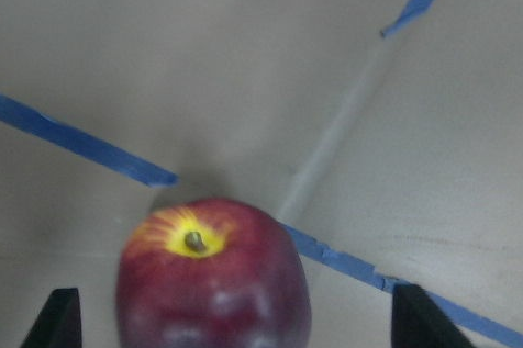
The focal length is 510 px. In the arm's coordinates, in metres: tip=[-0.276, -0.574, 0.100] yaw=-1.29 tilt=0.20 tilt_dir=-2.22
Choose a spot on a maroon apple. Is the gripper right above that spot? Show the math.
Maroon apple: at (220, 284)
Spot straight below the gripper: (194, 179)
Gap right in the image ≈ 0.002 m
Gap up in the image ≈ -0.019 m
Image right, in the arm's axes = (cos(yaw), sin(yaw)) = (cos(-1.29), sin(-1.29)) = (0.277, -0.961)
Image up, in the arm's axes = (-sin(yaw), cos(yaw)) = (0.961, 0.277)
Move = gap right × image right + gap up × image up = 0.002 × (0.277, -0.961) + (-0.019) × (0.961, 0.277) = (-0.018, -0.007) m
New position = tip + move = (-0.276, -0.574) + (-0.018, -0.007) = (-0.294, -0.581) m
Length of the move = √((-0.018)² + (-0.007)²) = 0.019 m
Lined up (within 0.02 m)? 0.019 < 0.02, so yes
